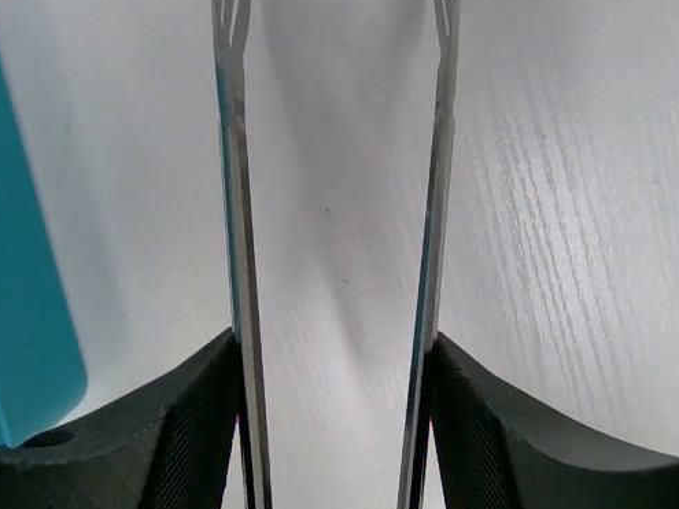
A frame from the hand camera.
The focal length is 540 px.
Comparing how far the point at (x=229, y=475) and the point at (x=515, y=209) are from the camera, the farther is the point at (x=229, y=475).
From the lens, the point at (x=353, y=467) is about 237 millimetres away.
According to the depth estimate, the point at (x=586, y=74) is 188 millimetres from the camera.
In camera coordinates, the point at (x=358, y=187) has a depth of 206 millimetres.
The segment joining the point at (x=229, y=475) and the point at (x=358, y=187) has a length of 146 millimetres.
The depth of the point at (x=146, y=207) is 216 millimetres.
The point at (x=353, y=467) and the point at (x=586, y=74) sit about 184 millimetres from each other.
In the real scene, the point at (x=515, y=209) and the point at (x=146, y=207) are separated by 144 millimetres, point to point.
